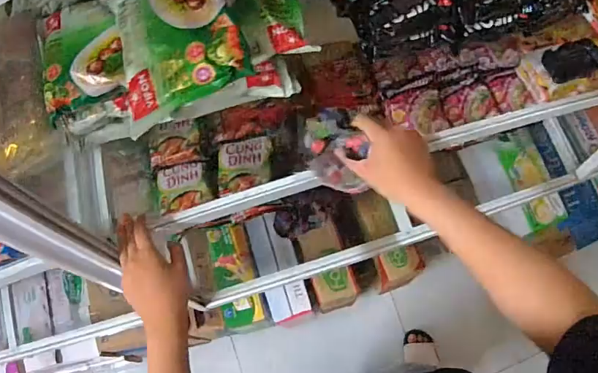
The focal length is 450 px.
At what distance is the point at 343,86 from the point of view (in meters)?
0.837

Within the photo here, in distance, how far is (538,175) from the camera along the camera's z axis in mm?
1110

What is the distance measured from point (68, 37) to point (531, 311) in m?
0.536

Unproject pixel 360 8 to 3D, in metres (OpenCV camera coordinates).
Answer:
(0.066, -0.200, 0.475)

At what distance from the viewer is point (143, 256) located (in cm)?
45.3

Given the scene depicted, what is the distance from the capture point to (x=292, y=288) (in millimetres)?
1033

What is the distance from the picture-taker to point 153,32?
403 mm

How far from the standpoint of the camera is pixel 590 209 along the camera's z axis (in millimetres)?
1076

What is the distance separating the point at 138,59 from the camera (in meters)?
0.407

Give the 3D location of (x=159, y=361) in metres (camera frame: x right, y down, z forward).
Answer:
(-0.145, 0.176, 0.418)

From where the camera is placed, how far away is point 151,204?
84.9 centimetres

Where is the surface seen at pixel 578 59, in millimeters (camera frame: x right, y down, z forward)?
(390, -189, 530)

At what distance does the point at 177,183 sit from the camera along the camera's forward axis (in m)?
0.826
